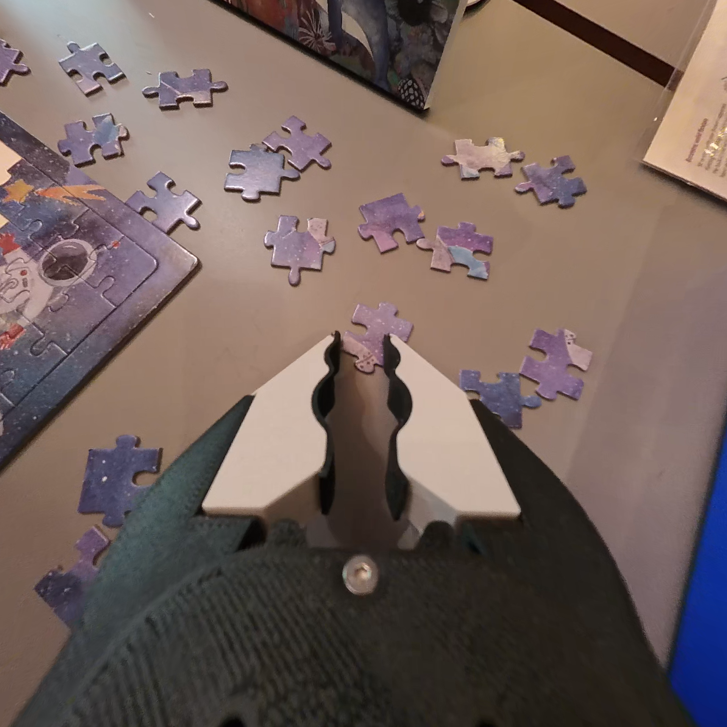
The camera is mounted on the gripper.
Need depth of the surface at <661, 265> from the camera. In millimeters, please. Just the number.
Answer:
170
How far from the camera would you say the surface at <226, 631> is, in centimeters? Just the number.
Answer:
4.4
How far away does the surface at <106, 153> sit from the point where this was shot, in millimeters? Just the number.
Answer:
176
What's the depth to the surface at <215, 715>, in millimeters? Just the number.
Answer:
37
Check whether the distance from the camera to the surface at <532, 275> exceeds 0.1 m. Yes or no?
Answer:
yes
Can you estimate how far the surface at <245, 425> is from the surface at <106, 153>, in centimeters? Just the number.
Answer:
20.4
